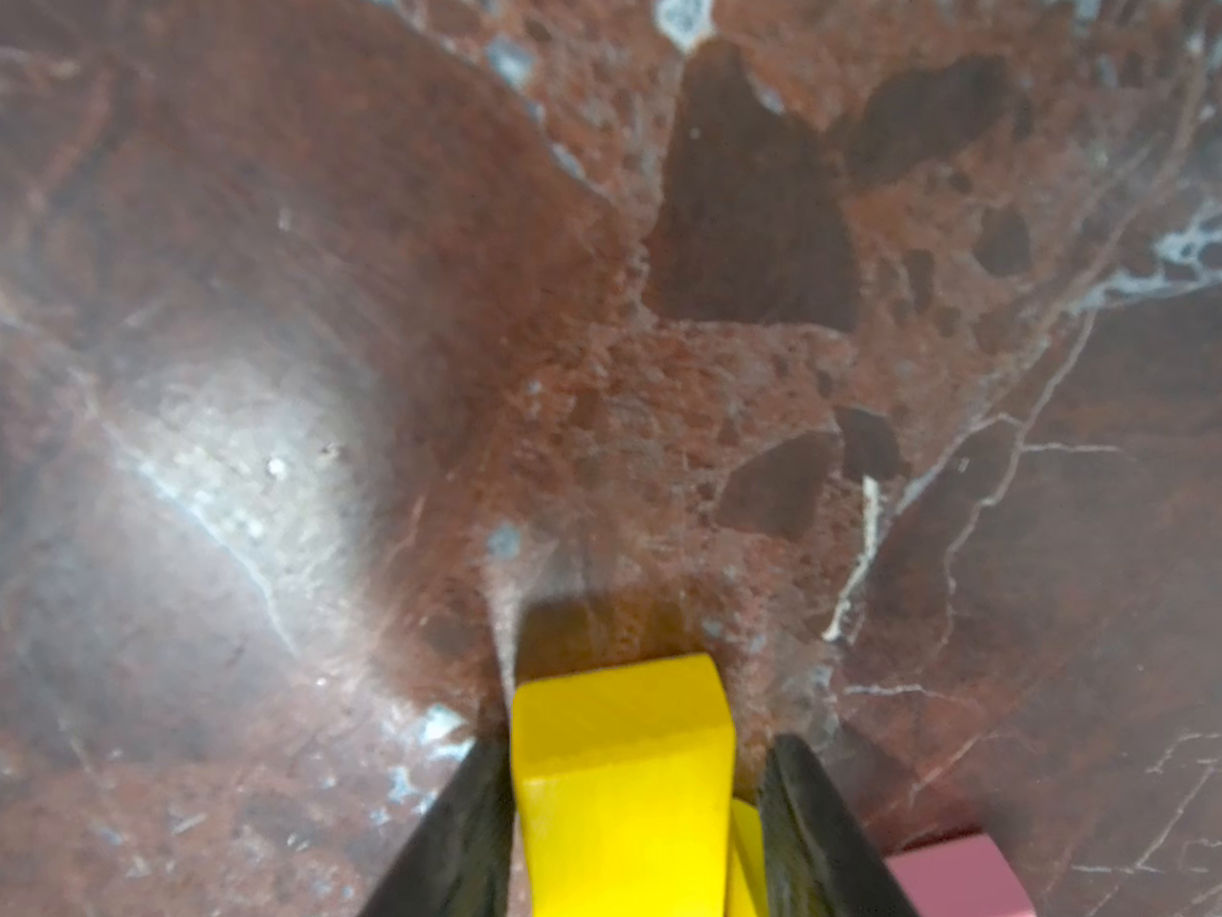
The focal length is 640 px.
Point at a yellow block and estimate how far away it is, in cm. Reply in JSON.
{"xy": [620, 737], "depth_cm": 8.2}
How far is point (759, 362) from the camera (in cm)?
7.8
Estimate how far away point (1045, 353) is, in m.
0.084
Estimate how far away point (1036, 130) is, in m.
0.072
